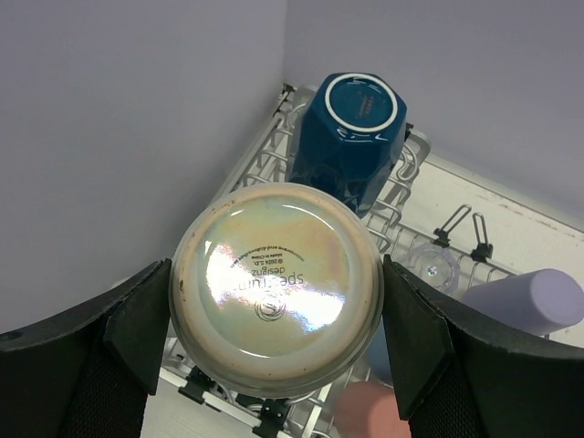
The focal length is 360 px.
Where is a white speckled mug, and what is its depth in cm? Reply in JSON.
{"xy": [276, 297], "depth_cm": 13.5}
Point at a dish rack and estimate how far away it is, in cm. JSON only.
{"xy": [305, 417], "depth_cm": 28.4}
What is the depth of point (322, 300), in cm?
13.5
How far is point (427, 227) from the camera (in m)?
0.582
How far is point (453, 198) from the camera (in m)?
0.610
